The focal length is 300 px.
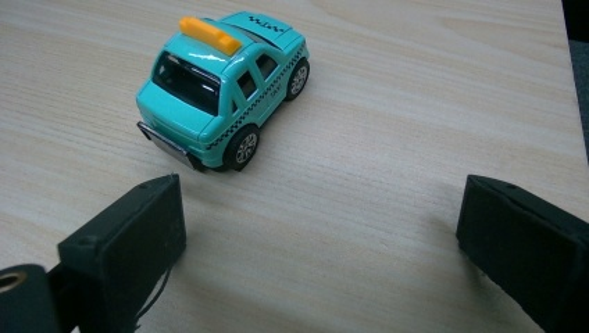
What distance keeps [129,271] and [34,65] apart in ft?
0.438

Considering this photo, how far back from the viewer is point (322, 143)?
0.116 m

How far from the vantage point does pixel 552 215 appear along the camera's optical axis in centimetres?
6.1

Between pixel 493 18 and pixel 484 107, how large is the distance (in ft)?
0.196

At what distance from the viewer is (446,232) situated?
100mm

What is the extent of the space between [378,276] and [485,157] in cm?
6.2

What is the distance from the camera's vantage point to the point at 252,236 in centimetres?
9.9

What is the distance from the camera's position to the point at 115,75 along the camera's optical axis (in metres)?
0.134

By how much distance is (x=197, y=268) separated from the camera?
9.5 cm

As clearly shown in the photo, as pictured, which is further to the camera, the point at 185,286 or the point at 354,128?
the point at 354,128

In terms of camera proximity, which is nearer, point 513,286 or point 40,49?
point 513,286

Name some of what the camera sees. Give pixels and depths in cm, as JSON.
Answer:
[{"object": "taxi", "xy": [222, 89], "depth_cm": 8.9}]

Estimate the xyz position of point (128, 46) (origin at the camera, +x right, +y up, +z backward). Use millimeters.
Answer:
(-79, 57, -143)

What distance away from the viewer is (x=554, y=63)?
135 millimetres

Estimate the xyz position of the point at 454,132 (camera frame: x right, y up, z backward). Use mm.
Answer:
(63, 13, -118)

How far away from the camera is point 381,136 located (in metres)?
0.117

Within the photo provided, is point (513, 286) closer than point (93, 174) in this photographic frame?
Yes

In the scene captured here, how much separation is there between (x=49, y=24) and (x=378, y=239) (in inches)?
7.30
